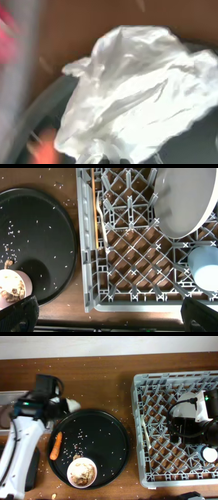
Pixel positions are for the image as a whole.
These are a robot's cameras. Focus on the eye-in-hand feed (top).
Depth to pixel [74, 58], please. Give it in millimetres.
The camera sees pixel [74, 58] at a depth of 287 mm.

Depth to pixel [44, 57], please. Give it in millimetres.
The camera sees pixel [44, 57] at a depth of 286 mm.

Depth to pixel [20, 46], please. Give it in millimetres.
The camera sees pixel [20, 46] at a depth of 283 mm.

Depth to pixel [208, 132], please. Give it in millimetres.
The camera sees pixel [208, 132] at a depth of 295 mm.

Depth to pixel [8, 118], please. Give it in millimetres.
The camera sees pixel [8, 118] at a depth of 283 mm.

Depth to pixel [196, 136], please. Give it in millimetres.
The camera sees pixel [196, 136] at a depth of 294 mm.

